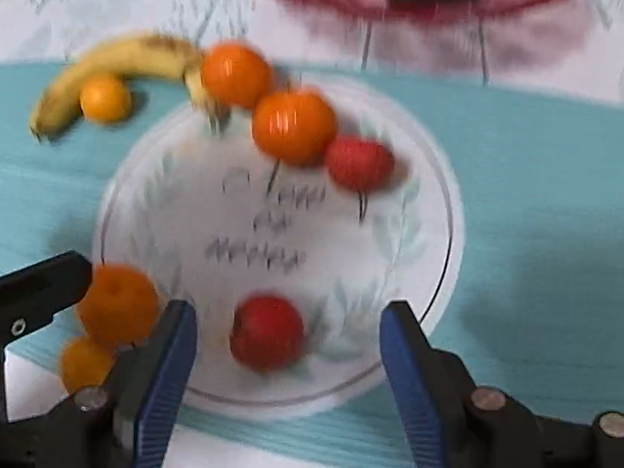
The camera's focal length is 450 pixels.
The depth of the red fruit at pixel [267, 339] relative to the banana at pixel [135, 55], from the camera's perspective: closer.
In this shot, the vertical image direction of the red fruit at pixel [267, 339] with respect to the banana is down.
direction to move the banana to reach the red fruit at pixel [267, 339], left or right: right
